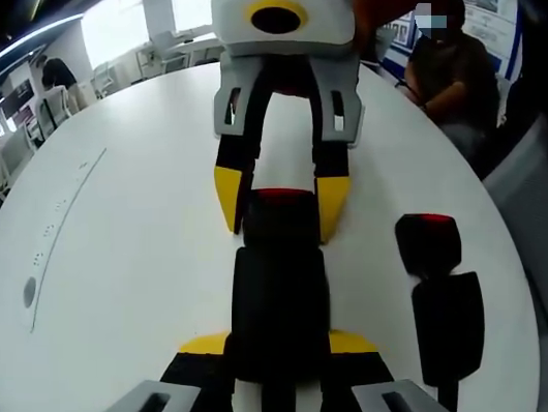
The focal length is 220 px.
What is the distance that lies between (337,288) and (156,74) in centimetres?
493.5

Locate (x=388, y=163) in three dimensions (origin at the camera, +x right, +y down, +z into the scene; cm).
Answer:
(12.6, -5.0, 21.7)

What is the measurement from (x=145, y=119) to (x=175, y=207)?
25.3 centimetres

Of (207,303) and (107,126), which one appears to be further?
(107,126)

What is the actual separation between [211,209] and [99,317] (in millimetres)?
137

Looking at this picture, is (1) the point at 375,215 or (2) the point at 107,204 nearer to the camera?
(1) the point at 375,215

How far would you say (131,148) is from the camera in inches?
10.28

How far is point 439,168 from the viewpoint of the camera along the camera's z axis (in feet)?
0.713

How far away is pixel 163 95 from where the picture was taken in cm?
39.6

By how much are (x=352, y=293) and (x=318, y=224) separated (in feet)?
0.173

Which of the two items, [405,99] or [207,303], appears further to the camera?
[405,99]

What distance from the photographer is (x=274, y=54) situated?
0.119 m

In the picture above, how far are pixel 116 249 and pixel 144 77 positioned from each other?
16.495 feet

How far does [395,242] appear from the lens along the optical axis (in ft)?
0.508

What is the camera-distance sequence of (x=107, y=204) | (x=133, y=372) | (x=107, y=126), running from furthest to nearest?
(x=107, y=126), (x=107, y=204), (x=133, y=372)

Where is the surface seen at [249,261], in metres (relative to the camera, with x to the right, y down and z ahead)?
(-0.014, 0.031, 0.119)

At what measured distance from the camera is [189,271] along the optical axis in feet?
0.476

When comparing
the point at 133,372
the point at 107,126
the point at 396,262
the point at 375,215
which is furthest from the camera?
the point at 107,126

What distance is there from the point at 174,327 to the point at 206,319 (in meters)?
0.024

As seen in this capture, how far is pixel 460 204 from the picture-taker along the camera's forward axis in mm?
180

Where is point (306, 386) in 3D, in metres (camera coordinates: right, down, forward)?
(0.019, 0.104, 0.095)

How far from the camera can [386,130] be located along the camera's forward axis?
263 millimetres

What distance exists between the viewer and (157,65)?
128.95 inches
